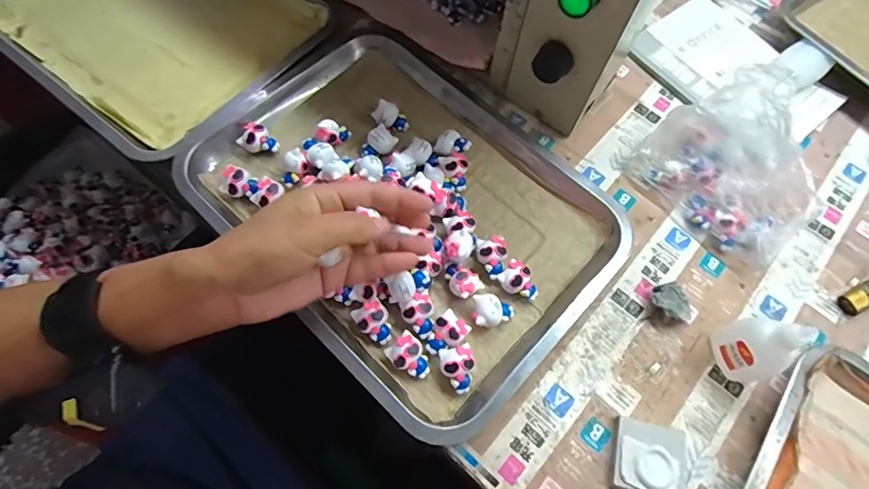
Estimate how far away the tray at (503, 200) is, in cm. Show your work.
Endpoints: (274, 83), (547, 356)
True span ≈ 35.2 cm
Span in pixels = sqrt((547 - 274)^2 + (356 - 83)^2) = 386 px
Focal length ≈ 470 px
Distance from the camera = focal length * true span / span in pixels = 470 * 35.2 / 386 = 42.9 cm
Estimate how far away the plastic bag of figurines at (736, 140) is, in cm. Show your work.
Endpoints: (833, 61), (681, 224)
True span ≈ 19.2 cm
Span in pixels = sqrt((833 - 681)^2 + (224 - 61)^2) = 223 px
Distance from the camera = focal length * true span / span in pixels = 470 * 19.2 / 223 = 40.5 cm
